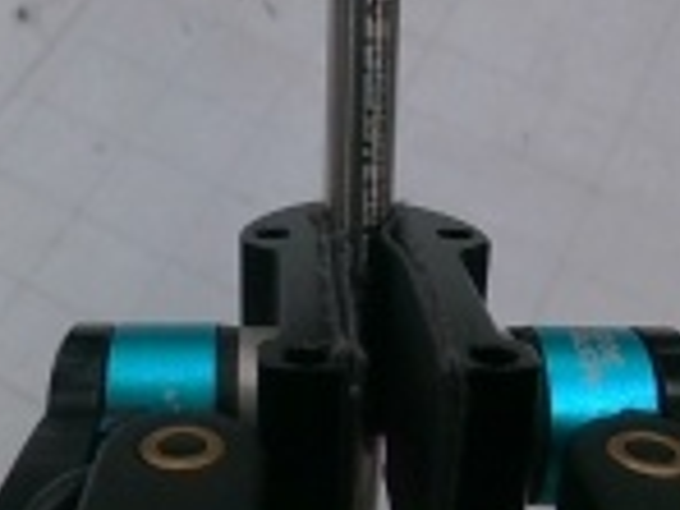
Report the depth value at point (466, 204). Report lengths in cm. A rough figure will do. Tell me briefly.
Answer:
22 cm from the camera.
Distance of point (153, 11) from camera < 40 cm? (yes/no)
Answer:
Yes
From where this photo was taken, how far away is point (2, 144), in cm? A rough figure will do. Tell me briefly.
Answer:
Maybe 21 cm.
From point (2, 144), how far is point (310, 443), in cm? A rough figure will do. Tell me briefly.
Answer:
roughly 16 cm
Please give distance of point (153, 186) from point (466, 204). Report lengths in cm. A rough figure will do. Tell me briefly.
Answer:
Close to 7 cm.
